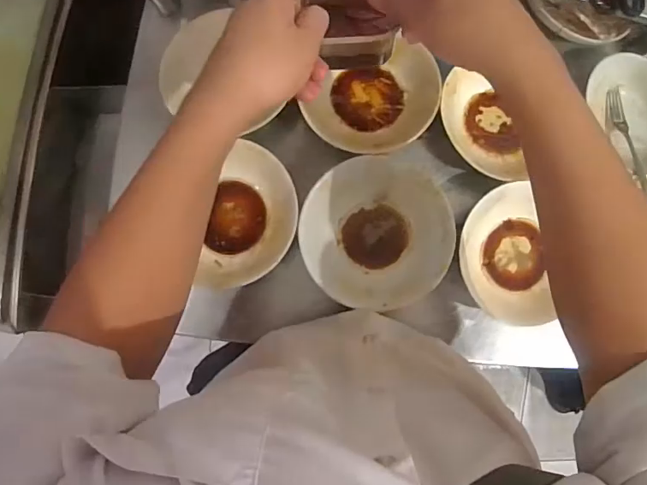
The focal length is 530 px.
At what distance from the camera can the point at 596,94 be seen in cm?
57.4

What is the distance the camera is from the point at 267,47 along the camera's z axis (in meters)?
0.335

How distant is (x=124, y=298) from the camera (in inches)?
13.12

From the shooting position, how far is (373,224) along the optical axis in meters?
0.562

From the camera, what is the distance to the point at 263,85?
13.36 inches

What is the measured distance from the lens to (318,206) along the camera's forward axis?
545 millimetres

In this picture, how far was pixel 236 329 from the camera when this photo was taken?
625 millimetres

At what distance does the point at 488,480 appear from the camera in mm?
244

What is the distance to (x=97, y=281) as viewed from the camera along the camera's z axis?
0.324m

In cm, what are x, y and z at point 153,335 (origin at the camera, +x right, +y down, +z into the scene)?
(-12.3, 6.8, 36.7)
